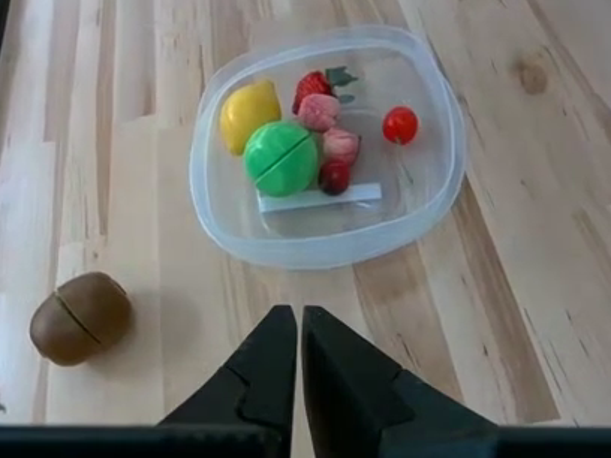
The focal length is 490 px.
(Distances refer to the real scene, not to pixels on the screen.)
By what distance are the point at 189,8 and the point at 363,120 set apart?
0.718 feet

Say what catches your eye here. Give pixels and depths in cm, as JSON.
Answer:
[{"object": "yellow lemon", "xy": [249, 114], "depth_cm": 34.5}]

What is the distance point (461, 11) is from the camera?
39.0 cm

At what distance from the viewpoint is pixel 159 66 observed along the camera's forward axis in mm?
428

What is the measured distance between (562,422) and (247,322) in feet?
0.598

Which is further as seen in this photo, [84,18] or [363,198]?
[84,18]

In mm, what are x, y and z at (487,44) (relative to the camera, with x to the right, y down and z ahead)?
(132, -135, 372)

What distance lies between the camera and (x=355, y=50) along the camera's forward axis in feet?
1.217

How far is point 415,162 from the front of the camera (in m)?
0.341

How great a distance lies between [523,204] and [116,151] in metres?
0.307

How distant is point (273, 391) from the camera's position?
0.065 metres

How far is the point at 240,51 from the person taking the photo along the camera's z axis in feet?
1.364

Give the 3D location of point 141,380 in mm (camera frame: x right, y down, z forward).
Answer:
(-108, 100, 307)

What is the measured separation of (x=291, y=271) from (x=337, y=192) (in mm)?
62

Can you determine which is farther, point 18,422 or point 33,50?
point 33,50

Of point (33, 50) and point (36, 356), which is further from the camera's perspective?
point (33, 50)

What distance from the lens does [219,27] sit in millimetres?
435

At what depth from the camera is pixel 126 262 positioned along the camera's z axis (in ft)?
1.133
